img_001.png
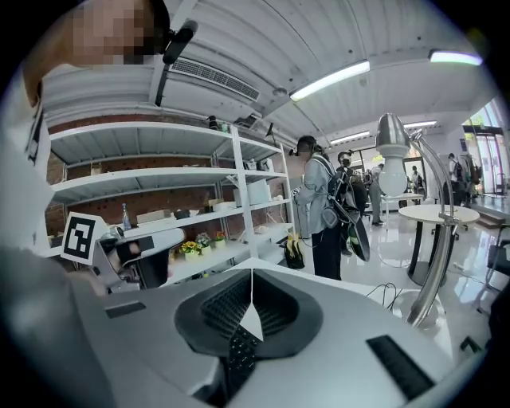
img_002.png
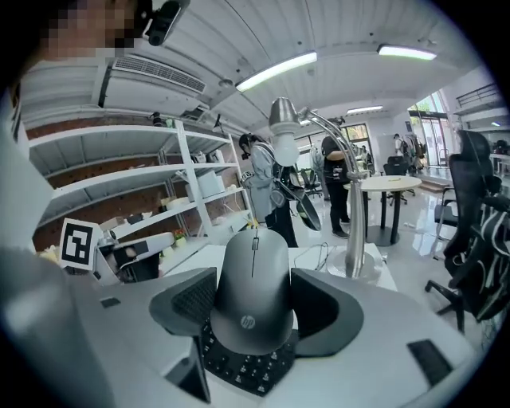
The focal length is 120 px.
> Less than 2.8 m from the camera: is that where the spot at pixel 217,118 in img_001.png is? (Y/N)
Y
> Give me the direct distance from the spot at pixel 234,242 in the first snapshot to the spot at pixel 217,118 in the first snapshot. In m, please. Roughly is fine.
It's about 2.0 m.
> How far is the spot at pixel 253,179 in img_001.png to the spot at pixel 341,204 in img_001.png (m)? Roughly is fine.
Roughly 1.2 m.
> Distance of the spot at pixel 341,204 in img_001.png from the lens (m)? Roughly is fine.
It's 0.9 m away.
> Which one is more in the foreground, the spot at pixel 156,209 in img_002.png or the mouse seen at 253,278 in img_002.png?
The mouse seen at 253,278 in img_002.png.
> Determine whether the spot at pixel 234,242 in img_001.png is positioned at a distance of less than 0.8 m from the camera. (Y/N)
N
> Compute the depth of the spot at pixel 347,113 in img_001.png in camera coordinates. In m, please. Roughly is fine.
The depth is 2.1 m.
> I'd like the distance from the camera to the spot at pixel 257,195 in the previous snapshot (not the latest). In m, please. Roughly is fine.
Approximately 1.3 m.
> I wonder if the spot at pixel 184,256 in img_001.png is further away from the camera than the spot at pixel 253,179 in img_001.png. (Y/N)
N
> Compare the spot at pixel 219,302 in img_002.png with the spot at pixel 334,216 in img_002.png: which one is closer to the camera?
Looks like the spot at pixel 219,302 in img_002.png.
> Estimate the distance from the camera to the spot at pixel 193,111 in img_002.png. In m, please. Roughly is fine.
About 1.6 m from the camera.
